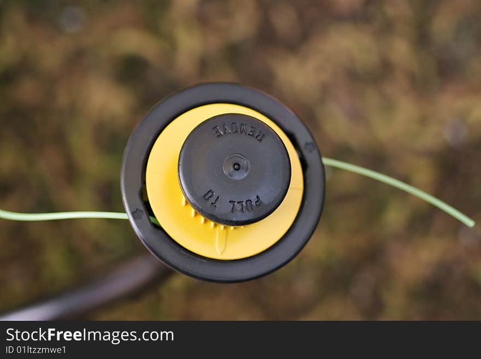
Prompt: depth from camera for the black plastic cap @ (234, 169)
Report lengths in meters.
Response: I'd say 0.36 m.

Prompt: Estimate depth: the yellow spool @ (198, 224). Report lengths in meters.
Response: Roughly 0.39 m.

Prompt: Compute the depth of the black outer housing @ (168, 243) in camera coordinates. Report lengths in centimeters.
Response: I'd estimate 38 cm.

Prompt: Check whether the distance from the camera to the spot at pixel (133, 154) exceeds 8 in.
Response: Yes.

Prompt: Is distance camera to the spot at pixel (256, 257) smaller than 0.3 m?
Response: No.

